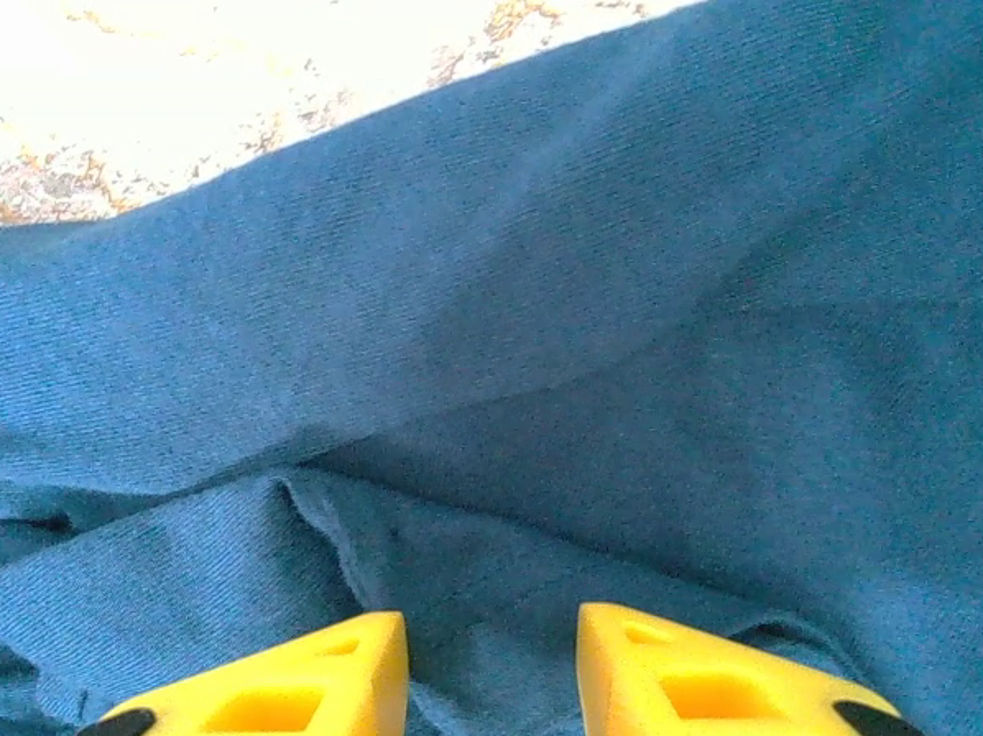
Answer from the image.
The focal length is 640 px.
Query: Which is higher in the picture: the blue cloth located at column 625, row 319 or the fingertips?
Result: the blue cloth located at column 625, row 319
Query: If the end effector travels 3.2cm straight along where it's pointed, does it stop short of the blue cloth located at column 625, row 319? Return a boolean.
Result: false
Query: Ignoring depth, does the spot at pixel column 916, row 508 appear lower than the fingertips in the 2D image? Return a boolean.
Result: false
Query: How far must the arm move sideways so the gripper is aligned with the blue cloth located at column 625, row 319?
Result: right: 2.0cm
